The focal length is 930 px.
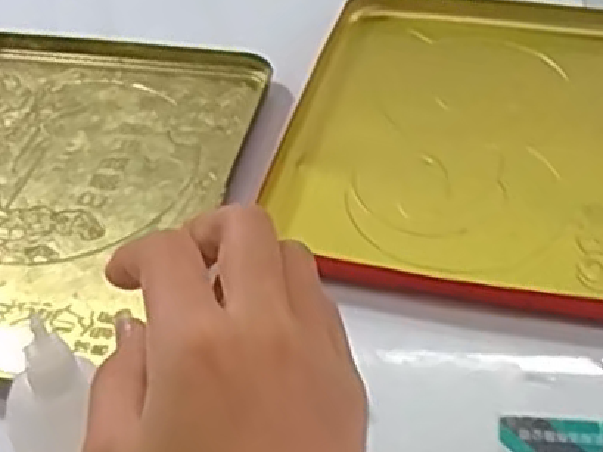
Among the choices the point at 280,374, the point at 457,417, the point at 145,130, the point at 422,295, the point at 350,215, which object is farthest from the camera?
the point at 145,130

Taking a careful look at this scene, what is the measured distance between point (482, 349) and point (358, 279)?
0.062 metres

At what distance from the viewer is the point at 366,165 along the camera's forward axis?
49.9 centimetres

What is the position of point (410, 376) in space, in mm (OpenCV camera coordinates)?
(45, 62, 389)

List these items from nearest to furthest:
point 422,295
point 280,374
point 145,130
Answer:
point 280,374, point 422,295, point 145,130

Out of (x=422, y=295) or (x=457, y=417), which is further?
(x=422, y=295)

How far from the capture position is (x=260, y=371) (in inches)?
9.90

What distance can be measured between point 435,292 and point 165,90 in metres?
0.220

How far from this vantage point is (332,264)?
0.418m

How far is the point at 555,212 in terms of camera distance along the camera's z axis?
0.463m

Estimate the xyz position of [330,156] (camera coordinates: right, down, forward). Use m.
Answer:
(0.016, -0.038, 0.501)

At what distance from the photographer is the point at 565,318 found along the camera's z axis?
408mm

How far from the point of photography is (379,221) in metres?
0.473

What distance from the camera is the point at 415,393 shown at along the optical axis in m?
0.385

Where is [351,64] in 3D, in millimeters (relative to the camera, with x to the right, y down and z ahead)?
(30, -98, 557)

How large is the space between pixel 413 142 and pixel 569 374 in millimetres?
168

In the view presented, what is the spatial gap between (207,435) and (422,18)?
1.325 feet

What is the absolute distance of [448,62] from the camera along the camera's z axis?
22.25 inches

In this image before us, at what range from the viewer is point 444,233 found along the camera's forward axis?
46.4cm

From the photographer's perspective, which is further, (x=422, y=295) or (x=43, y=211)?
(x=43, y=211)

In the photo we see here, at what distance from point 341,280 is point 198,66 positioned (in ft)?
0.673
